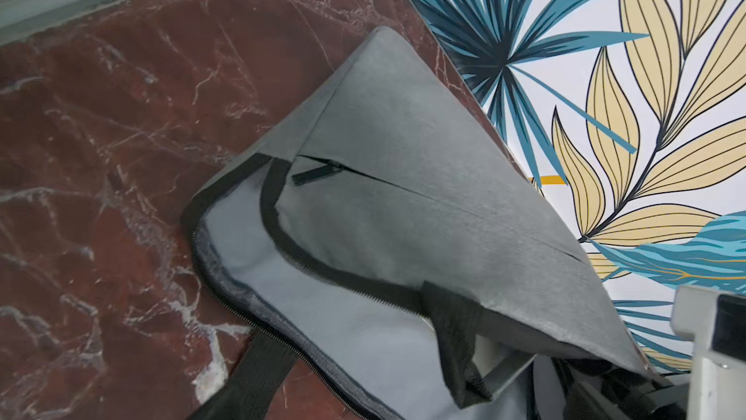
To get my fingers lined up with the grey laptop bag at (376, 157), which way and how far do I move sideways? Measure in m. left 0.02
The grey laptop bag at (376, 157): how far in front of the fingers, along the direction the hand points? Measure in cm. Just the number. 17
